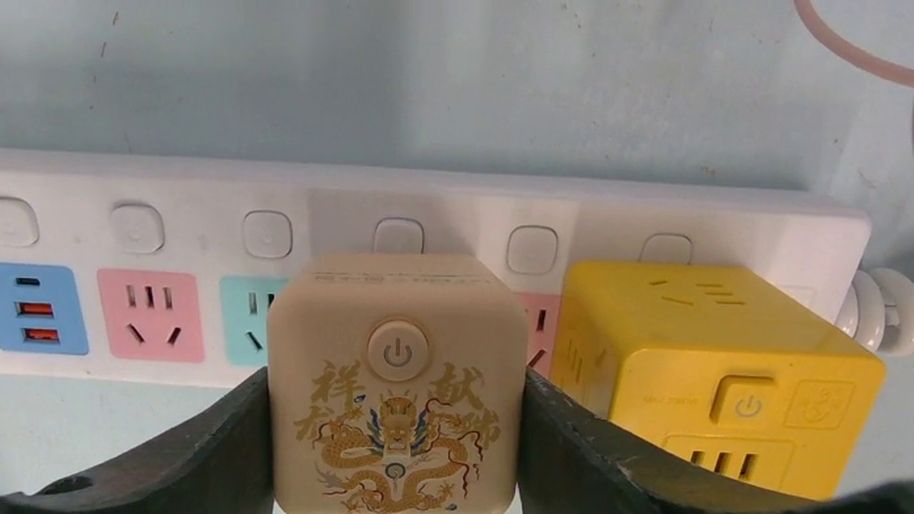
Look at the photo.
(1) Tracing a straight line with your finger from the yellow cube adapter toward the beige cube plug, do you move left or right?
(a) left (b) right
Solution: (a) left
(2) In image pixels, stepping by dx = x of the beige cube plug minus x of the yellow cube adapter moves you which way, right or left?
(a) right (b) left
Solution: (b) left
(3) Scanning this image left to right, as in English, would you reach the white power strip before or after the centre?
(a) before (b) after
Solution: (a) before
